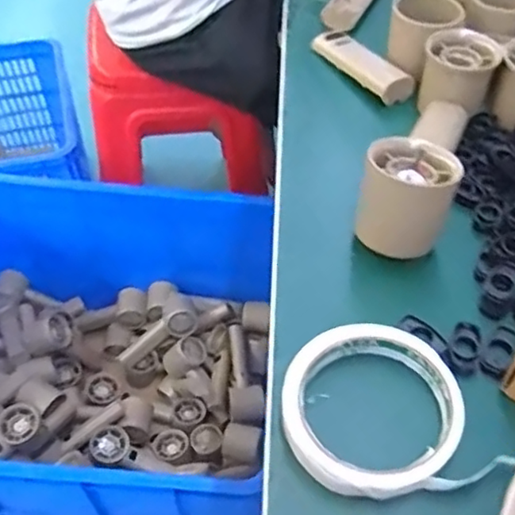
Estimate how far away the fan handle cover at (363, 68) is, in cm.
52.4
